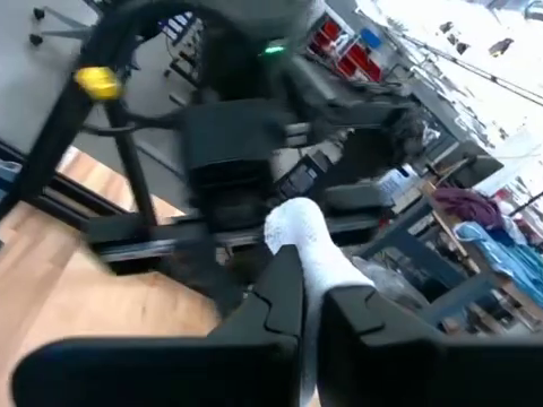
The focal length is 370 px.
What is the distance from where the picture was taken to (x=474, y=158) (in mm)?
3757

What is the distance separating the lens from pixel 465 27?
4.43m

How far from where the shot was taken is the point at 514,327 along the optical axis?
241.5 centimetres

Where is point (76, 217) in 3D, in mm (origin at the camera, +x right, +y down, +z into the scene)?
(-292, 21, 537)

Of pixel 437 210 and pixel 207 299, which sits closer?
pixel 207 299

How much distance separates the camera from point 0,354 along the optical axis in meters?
0.37

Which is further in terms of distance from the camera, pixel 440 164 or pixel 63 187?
pixel 440 164

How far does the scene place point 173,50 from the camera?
3.35 metres

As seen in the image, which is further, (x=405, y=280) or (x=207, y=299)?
(x=405, y=280)

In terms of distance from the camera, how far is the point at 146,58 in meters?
2.95

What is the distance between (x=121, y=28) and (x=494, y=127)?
5.20 meters

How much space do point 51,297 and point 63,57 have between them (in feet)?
7.01

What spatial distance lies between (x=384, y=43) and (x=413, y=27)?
39.2cm

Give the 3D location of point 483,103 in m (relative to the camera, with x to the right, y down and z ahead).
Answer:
(2.663, -1.258, 4.642)

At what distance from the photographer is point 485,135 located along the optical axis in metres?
4.68

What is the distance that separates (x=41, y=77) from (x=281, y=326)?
2.25 m

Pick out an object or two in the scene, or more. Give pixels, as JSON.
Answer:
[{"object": "roll", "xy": [289, 226]}]

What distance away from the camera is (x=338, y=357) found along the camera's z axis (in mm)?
65
